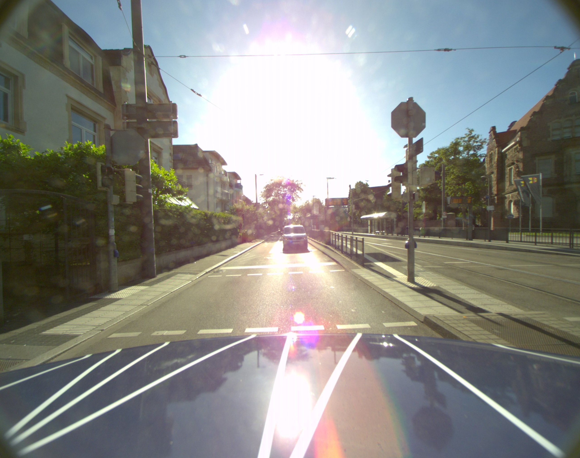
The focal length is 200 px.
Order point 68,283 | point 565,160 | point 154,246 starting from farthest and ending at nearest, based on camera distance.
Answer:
point 565,160
point 154,246
point 68,283

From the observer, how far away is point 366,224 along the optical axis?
54982 mm

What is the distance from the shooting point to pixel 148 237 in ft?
20.6

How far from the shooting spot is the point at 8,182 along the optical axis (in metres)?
4.57

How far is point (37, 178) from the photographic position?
4.94m

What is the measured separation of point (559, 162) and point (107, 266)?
142 feet

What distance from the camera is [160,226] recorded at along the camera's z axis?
7.06 m

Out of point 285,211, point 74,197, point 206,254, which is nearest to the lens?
point 74,197

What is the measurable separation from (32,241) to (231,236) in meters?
11.4

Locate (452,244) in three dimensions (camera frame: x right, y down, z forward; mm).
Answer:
(11699, 1087, 14700)

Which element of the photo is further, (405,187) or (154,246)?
(154,246)

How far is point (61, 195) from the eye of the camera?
5.50 m

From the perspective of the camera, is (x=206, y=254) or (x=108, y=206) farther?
(x=206, y=254)

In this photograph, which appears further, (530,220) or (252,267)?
(530,220)

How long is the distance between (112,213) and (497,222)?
4005 centimetres

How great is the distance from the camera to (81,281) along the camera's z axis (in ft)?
16.5

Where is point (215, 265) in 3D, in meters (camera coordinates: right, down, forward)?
(-3.40, 1.66, 9.32)

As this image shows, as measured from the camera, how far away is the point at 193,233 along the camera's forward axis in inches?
378

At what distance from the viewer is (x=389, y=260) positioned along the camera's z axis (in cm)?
838

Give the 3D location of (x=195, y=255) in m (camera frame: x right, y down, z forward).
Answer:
(-4.70, 1.30, 10.14)

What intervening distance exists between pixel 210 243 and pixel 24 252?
7.72 m

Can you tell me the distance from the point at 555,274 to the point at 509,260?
2627mm

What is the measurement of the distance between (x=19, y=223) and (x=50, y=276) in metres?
1.50
